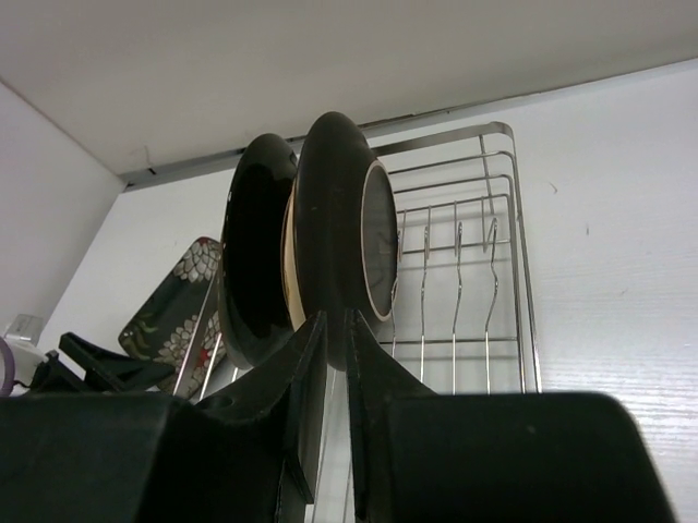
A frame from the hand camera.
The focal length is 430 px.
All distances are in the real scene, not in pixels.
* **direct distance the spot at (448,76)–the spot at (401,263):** 295 mm
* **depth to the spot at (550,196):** 475 mm
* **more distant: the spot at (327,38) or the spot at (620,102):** The spot at (327,38)
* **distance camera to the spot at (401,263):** 503 mm
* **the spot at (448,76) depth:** 607 mm
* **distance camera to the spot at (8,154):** 725 mm
